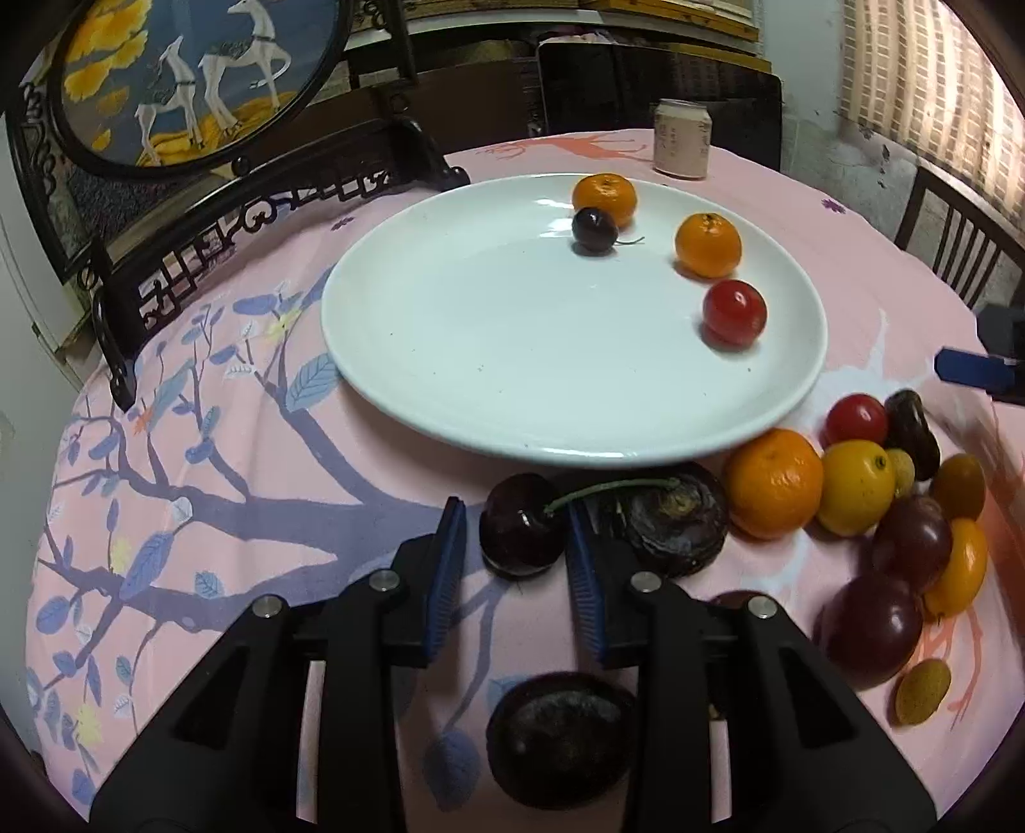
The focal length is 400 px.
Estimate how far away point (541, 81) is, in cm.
79.2
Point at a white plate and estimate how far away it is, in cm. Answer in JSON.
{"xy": [512, 334], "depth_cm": 18.3}
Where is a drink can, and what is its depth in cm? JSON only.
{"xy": [682, 138], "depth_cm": 31.8}
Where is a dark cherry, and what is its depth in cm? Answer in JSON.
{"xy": [523, 525], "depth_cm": 10.7}
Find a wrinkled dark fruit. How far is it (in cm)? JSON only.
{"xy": [675, 523], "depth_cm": 10.4}
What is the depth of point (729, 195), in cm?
31.6
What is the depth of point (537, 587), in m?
0.114
